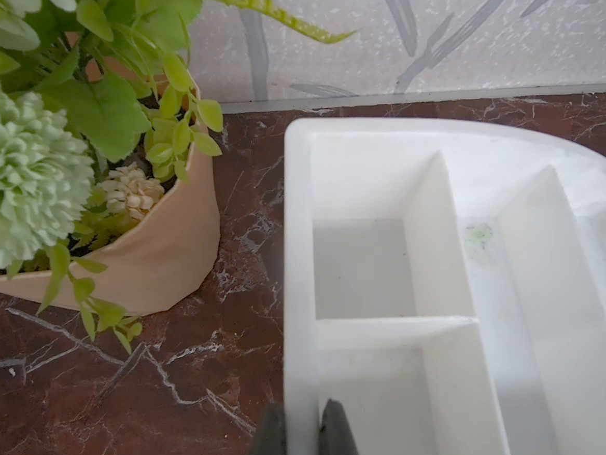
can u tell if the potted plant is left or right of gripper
Left.
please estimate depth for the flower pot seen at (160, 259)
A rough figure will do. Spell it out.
Twenty-five centimetres.
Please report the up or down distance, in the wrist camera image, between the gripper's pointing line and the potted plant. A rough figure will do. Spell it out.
Up by six centimetres.
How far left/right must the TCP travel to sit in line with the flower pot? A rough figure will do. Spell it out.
Left by ten centimetres.
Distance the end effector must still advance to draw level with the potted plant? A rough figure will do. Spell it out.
Five centimetres.
